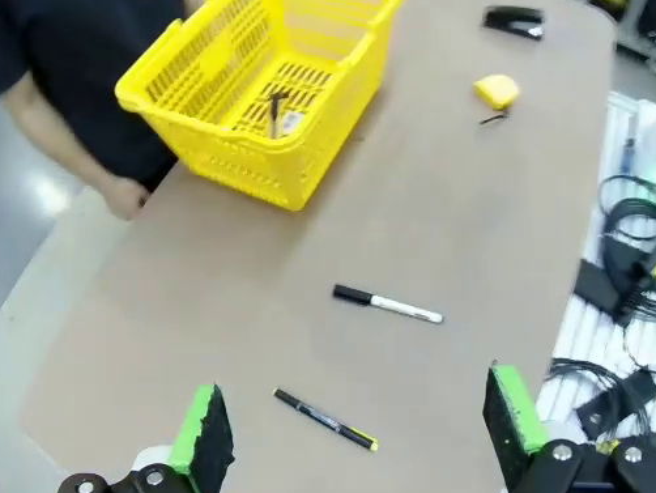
**Question:** Of the two, the point at (225, 233) and the point at (233, 416), which one is farther back?
**Answer:** the point at (225, 233)

**Question:** What is the distance between the camera and the utility knife at pixel (275, 113)?
**Answer:** 0.705 m

**Question:** I'd like to know which is nearer the camera: the pen at pixel (323, 419) or the point at (654, 11).
**Answer:** the pen at pixel (323, 419)

**Question:** how far away is the marker at pixel (387, 304) from the camera in this shot
**Answer:** 0.567 m

**Question:** camera to the point at (271, 347) distance pls
**Answer:** 0.557 m

